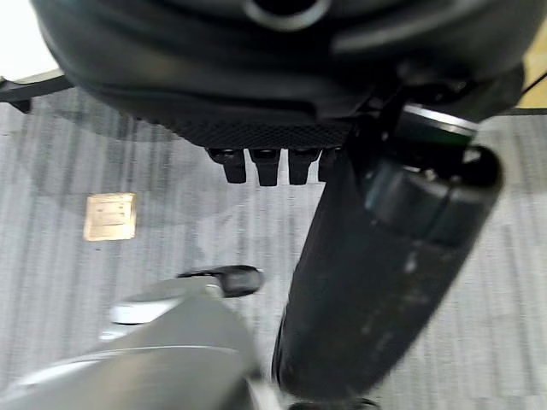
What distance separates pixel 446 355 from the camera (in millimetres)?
557

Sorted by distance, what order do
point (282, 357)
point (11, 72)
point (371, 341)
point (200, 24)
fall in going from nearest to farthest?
point (200, 24)
point (371, 341)
point (282, 357)
point (11, 72)

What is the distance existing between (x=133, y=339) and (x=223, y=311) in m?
0.11

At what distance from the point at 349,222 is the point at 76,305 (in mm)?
751

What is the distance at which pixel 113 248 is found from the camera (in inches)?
24.05

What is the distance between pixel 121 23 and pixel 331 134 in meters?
0.04

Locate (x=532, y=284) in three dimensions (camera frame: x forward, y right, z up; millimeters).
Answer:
(583, 551, -154)

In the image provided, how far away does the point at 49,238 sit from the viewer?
2.028 ft

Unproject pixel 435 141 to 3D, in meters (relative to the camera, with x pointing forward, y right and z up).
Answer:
(0.044, 0.025, 0.012)

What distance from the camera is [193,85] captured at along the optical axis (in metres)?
0.04

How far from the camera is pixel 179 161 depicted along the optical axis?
65.4 centimetres

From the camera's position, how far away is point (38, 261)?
0.61 m

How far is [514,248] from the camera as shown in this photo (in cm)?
60.0

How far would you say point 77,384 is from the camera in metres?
0.09

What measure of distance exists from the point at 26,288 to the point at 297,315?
0.81 m

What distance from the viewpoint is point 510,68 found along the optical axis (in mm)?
43

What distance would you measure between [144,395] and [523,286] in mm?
763

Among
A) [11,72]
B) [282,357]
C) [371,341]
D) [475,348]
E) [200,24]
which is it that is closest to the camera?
[200,24]

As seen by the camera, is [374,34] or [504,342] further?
[504,342]

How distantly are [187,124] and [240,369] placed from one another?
0.475ft

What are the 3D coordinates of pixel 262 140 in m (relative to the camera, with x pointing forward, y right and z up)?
(0.078, -0.007, 0.022)

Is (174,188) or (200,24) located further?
(174,188)

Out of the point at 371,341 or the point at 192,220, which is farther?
the point at 192,220
